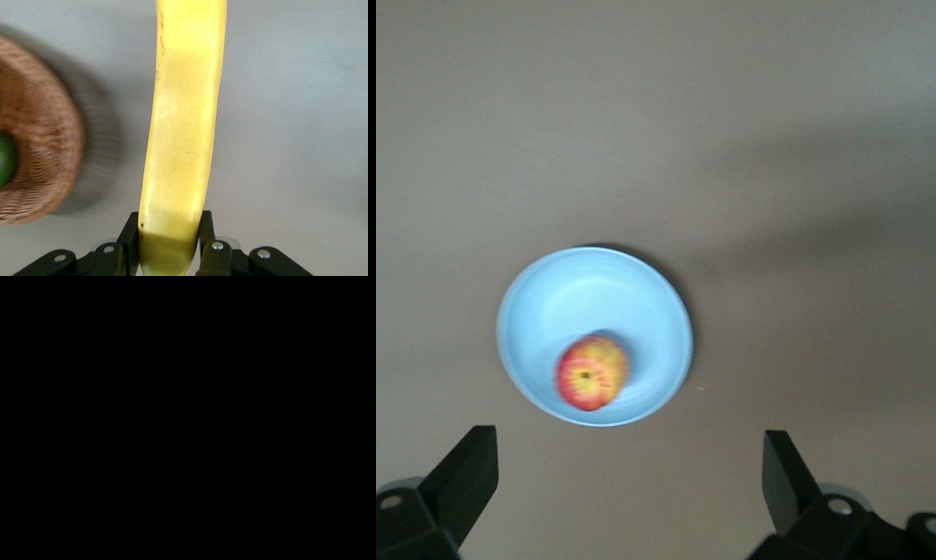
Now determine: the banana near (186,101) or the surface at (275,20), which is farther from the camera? The surface at (275,20)
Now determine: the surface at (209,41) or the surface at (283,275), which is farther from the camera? The surface at (209,41)
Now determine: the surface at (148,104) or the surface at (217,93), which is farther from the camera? The surface at (148,104)
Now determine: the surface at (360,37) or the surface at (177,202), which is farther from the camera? The surface at (360,37)
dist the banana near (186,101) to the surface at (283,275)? 83 millimetres
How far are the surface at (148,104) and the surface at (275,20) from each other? 196 millimetres
